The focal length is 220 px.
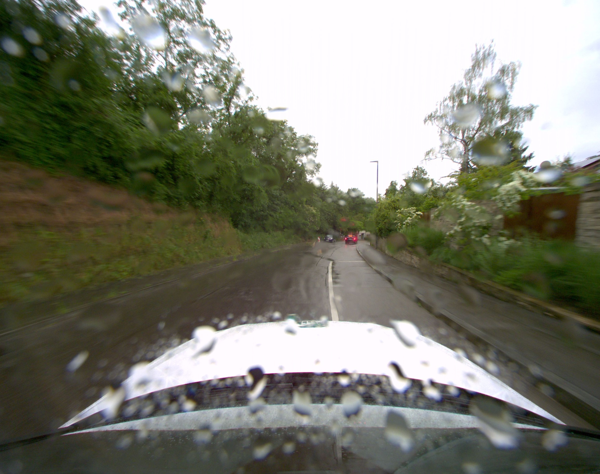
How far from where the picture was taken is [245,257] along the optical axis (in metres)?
13.7

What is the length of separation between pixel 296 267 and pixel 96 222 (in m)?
7.27

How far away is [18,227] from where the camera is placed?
5331 mm

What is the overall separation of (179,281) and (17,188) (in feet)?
14.7

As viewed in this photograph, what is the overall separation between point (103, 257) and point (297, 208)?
91.4 feet

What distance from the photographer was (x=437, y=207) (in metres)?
8.10

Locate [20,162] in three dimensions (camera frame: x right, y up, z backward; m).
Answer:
(-7.63, 1.94, -6.05)

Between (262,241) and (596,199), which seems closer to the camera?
(596,199)

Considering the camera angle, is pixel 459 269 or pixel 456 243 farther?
pixel 456 243

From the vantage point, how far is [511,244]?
633 centimetres

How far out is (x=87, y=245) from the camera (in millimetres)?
6483

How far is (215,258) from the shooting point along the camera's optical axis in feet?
43.4

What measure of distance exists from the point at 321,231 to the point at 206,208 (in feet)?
113

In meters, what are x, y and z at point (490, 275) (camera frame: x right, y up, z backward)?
(4.78, -1.02, -5.78)

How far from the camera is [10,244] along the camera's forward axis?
16.5 ft

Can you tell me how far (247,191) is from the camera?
17.9 meters

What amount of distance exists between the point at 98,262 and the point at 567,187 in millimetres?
13468

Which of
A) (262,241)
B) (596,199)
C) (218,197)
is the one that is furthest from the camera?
(262,241)

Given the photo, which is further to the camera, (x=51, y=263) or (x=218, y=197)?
(x=218, y=197)

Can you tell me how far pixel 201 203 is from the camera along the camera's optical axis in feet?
44.3

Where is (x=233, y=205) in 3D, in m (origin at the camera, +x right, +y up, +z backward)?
(-5.57, 2.37, -17.80)

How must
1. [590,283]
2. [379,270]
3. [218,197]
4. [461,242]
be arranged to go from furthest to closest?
[218,197] → [379,270] → [461,242] → [590,283]

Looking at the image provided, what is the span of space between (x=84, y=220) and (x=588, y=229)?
12554 millimetres
